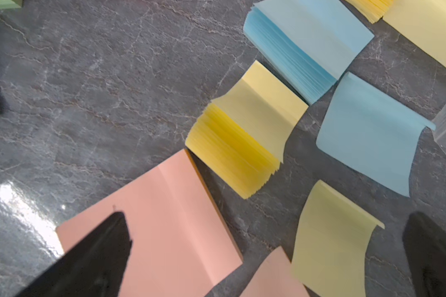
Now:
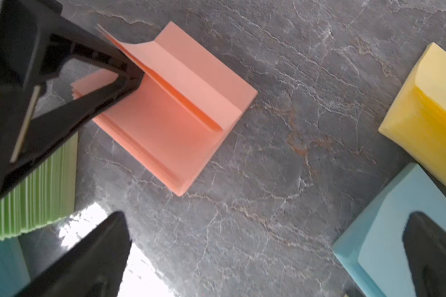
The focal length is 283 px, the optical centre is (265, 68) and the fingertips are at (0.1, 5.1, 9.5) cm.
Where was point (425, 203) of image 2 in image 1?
out of view
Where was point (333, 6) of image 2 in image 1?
out of view
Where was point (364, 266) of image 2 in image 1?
[258, 9]
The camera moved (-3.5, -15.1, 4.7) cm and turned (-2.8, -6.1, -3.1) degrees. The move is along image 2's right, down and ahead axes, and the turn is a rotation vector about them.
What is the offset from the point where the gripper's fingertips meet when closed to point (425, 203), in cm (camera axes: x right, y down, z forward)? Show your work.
In image 1: out of view, so can't triangulate
Estimated depth ≈ 18.3 cm
Right of the camera ≈ 10.4 cm
Down from the camera ≈ 8.2 cm
Offset = (right, down, depth) - fingertips = (10.4, 8.2, 18.3) - (0.1, 5.1, 9.5) = (10.3, 3.1, 8.8) cm
Between the fingers? no
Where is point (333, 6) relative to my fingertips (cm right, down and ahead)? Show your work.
In image 1: out of view, so can't triangulate
Estimated depth ≈ 22.9 cm
Right of the camera ≈ 5.5 cm
Down from the camera ≈ -4.7 cm
Offset = (right, down, depth) - fingertips = (5.5, -4.7, 22.9) - (0.1, 5.1, 9.5) = (5.4, -9.8, 13.4) cm
Between the fingers? no
